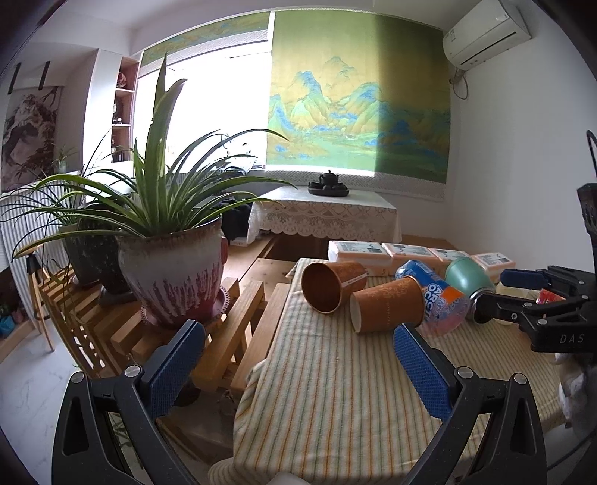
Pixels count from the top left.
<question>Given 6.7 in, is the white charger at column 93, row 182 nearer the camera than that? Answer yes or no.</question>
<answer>I'd need a view that shows the white charger, and this one doesn't.</answer>
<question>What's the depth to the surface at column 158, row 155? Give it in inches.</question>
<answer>Roughly 5.8 in from the viewpoint.</answer>
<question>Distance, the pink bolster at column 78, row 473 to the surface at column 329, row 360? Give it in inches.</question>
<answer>I can't spot any pink bolster.</answer>
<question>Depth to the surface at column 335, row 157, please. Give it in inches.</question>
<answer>I'd estimate 63.6 in.</answer>
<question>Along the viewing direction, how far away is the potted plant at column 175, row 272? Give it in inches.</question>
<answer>Looks like 9.2 in.</answer>
